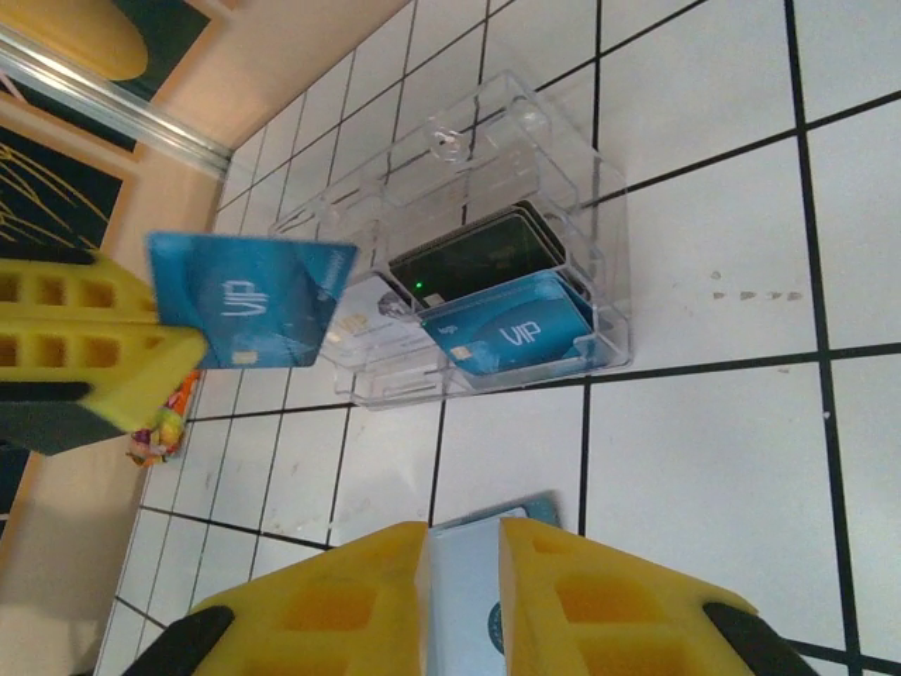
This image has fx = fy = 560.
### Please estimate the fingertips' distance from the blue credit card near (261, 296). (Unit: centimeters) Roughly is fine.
11 centimeters from the fingertips.

